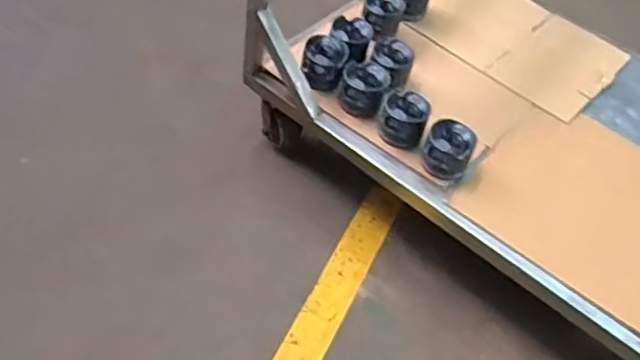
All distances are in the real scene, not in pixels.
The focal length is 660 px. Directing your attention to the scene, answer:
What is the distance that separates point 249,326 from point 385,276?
283mm

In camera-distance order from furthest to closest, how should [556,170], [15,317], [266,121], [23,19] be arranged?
[23,19], [266,121], [556,170], [15,317]

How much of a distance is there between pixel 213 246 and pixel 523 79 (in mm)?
748

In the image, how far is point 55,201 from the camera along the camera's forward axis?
1309 mm

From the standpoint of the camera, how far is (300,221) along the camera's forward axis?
1351 millimetres

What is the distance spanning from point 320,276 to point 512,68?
623 millimetres

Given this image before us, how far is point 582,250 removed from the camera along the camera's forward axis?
1156mm

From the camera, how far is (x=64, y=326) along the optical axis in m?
1.15

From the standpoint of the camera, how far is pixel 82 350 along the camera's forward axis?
3.692 feet

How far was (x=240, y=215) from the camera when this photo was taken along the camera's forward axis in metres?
1.36

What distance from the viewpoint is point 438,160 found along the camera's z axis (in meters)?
1.22

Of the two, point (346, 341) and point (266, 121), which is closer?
point (346, 341)

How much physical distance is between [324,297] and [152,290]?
322 mm

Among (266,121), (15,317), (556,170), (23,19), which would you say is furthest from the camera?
(23,19)

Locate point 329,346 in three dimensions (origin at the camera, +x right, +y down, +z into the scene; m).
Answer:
(0.018, 0.301, 1.193)

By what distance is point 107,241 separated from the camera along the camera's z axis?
4.169ft

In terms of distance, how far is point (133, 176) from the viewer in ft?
4.47

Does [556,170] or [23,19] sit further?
[23,19]

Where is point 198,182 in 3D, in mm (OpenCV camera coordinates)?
(-255, 5, 1386)

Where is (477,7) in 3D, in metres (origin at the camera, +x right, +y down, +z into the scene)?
(0.373, -0.407, 1.559)

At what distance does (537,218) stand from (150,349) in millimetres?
730

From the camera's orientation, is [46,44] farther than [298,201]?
Yes

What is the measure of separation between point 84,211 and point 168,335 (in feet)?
1.03
